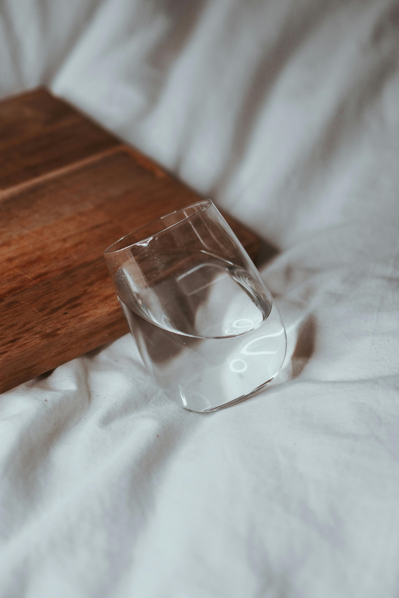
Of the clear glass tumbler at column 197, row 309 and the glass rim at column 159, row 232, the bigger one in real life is the clear glass tumbler.
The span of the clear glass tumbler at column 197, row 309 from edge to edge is 71 mm.
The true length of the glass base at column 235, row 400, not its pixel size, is 50 mm.
